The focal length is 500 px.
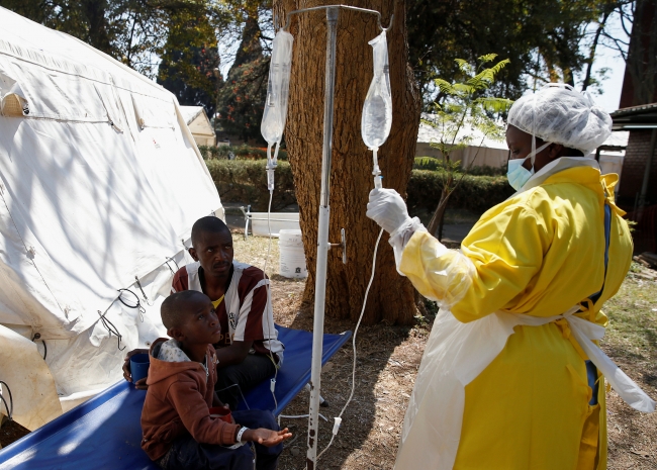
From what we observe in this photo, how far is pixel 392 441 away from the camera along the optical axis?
311cm

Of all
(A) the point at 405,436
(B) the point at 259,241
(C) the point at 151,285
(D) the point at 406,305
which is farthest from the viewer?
(B) the point at 259,241

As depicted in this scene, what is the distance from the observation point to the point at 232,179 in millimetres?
13008

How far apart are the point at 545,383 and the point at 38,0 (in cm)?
1457

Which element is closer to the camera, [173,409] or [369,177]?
[173,409]

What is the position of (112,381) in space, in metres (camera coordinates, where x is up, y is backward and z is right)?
(-0.90, -3.08, -1.33)

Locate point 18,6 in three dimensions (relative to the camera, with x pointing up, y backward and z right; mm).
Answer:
(5496, -12078, -7454)

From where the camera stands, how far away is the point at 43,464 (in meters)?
2.09

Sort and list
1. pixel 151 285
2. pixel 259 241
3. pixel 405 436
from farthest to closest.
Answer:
pixel 259 241, pixel 151 285, pixel 405 436

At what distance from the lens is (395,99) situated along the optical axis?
4.07 metres

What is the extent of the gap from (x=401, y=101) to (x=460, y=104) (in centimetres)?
251

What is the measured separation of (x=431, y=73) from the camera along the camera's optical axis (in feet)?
45.9

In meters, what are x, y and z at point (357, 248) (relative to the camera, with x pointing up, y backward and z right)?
(-0.11, -4.35, 0.25)

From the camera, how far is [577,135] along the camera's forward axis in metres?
1.54

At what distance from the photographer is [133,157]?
15.3 feet

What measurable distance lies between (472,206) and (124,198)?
10.0m

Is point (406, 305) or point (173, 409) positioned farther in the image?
point (406, 305)

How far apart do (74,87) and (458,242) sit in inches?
316

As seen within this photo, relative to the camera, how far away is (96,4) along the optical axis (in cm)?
1281

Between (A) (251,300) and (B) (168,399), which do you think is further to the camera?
(A) (251,300)

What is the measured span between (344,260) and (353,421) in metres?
1.66

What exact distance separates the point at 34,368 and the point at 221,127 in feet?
93.2

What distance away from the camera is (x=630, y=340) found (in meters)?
5.02
